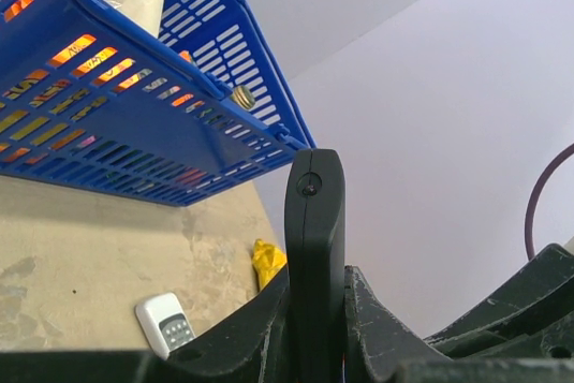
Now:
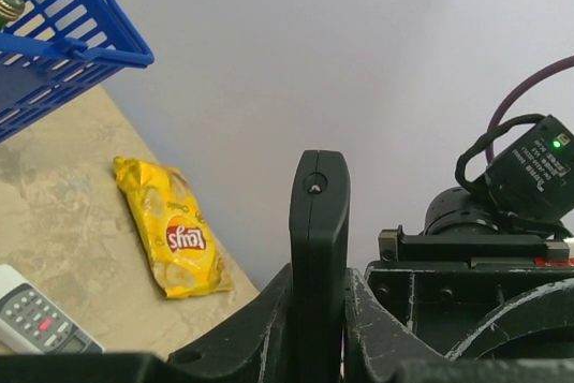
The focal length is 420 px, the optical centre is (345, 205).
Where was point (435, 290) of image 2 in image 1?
moved
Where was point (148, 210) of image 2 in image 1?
hidden
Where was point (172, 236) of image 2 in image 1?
hidden
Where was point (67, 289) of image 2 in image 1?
hidden
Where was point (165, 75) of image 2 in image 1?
hidden
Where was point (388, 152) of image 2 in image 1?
[499, 280]
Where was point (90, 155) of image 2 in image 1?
[239, 234]
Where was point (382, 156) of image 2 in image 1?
[492, 282]
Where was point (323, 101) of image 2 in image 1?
[440, 223]
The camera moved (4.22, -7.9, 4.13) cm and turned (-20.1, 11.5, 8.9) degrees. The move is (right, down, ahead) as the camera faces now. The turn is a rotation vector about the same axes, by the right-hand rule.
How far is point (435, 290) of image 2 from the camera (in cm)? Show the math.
In image 1: it moved, so can't triangulate
Depth ≈ 19.4 cm
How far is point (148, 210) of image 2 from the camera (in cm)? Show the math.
In image 1: hidden, so can't triangulate
Depth ≈ 60.7 cm
